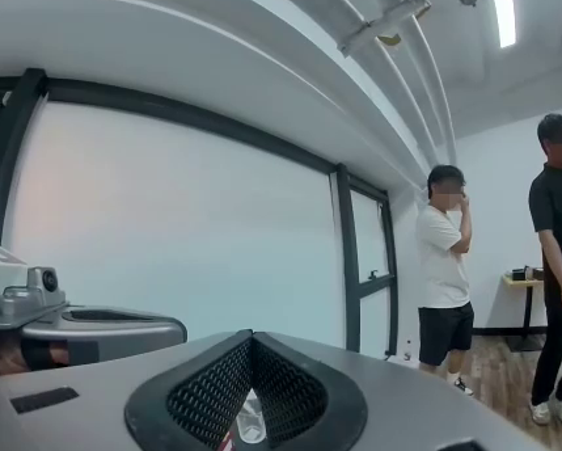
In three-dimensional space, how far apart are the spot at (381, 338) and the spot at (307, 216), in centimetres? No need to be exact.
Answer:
They're about 150cm apart.
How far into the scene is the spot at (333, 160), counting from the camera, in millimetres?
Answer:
1278mm, roughly.
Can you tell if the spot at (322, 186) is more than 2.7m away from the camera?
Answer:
No
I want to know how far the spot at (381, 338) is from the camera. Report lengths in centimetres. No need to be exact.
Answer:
Close to 168cm.
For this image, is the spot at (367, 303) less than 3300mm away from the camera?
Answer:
Yes
